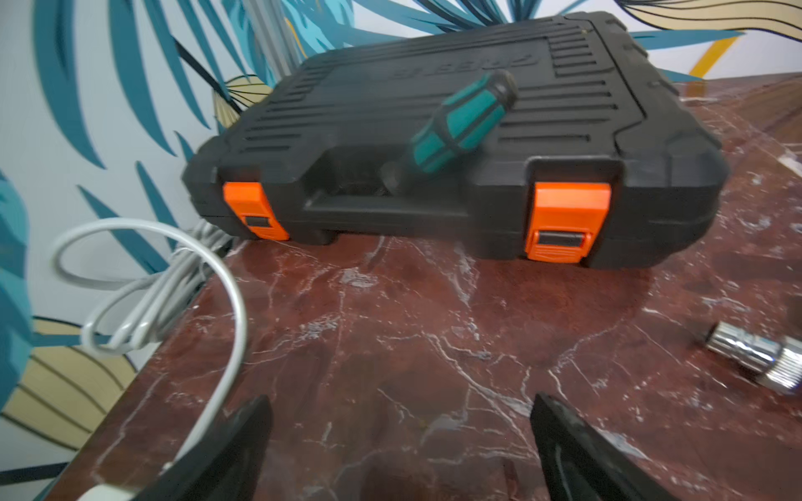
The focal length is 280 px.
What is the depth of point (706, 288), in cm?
16.9
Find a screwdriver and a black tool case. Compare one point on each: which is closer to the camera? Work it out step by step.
Screwdriver: pixel (460, 125), depth ≈ 15.1 cm
Black tool case: pixel (369, 87), depth ≈ 26.7 cm
Comparison: 15.1 < 26.7
Closer: screwdriver
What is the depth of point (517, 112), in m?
0.186
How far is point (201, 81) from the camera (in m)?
0.306
